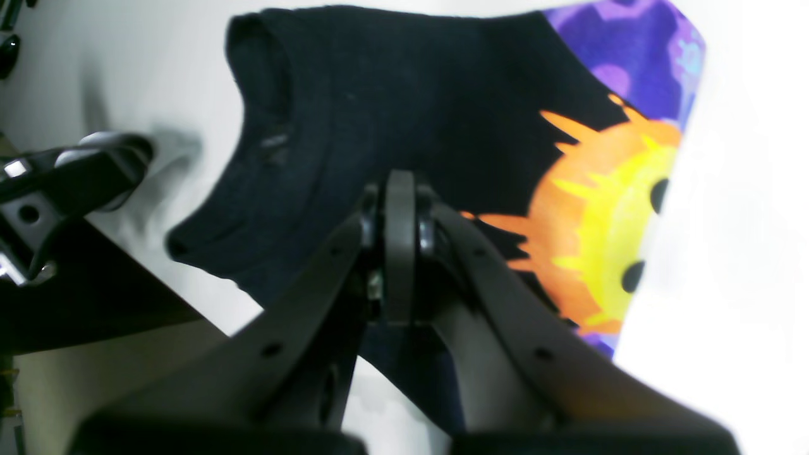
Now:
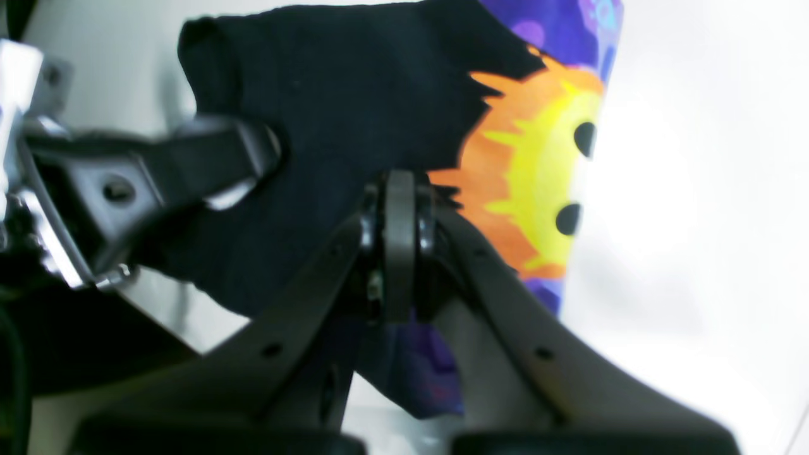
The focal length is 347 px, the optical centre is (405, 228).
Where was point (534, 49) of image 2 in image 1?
[616, 98]
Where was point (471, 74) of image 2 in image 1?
[544, 114]
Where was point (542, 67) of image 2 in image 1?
[624, 118]
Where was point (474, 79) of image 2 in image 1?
[548, 121]
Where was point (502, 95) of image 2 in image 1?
[577, 143]
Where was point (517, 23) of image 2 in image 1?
[600, 65]
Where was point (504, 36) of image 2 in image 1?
[583, 78]
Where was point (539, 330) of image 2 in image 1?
on the gripper
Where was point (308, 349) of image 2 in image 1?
on the gripper
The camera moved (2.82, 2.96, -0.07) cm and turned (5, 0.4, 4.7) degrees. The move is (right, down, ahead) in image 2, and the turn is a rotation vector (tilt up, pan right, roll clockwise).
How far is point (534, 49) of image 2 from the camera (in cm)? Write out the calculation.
In image 1: (616, 98)
Lens distortion: small
Without the rotation = (616, 98) rotated by (-5, -0.4, -4.7) degrees = (597, 116)
Shift in y = 116 - 49 = 67 px
Pixels from centre = 116 - 228 = -112 px
Depth = (focal length · move down - pixels from centre · move ahead) / shift = (347 · 2.96 - (-112) · (-0.07)) / 67 = (1027.12 - 7.84) / 67 = 1019.28 / 67 = 15.2 cm
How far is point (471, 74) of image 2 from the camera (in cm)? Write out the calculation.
In image 1: (544, 114)
Lens distortion: small
Without the rotation = (544, 114) rotated by (-5, -0.4, -4.7) degrees = (529, 136)
Shift in y = 136 - 74 = 62 px
Pixels from centre = 136 - 228 = -92 px
Depth = (focal length · move down - pixels from centre · move ahead) / shift = (347 · 2.96 - (-92) · (-0.07)) / 62 = (1027.12 - 6.44) / 62 = 1020.68 / 62 = 16.5 cm
